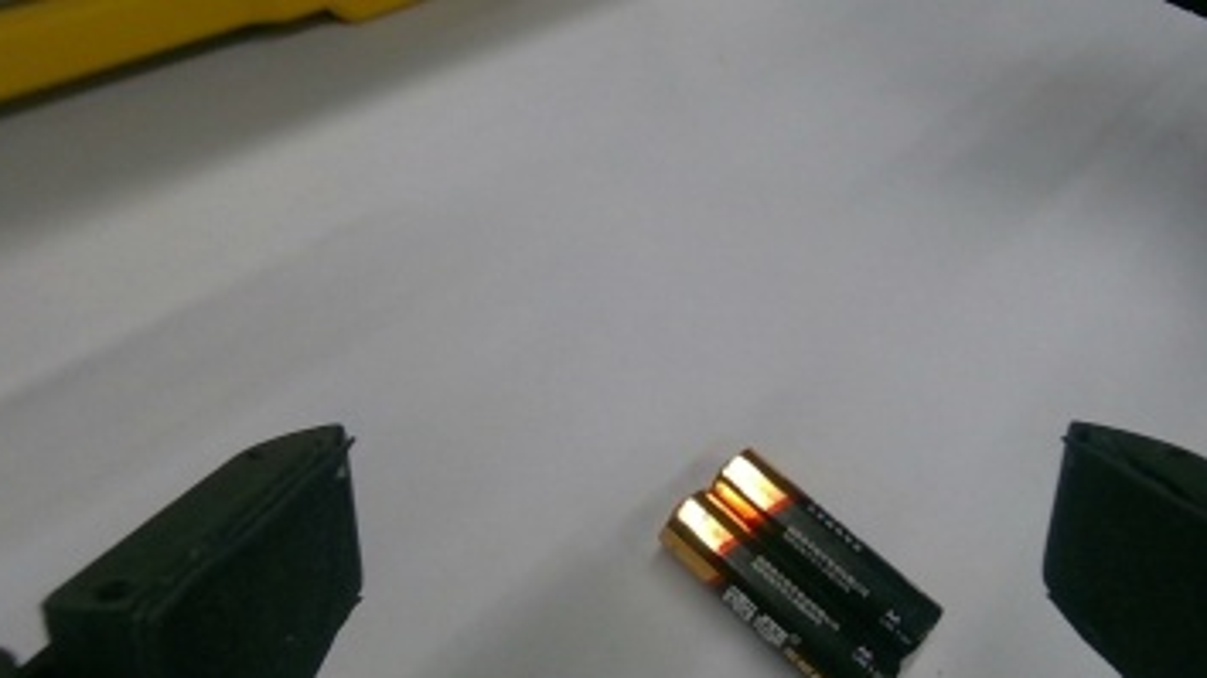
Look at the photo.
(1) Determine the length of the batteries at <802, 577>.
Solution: approximately 5.0 cm
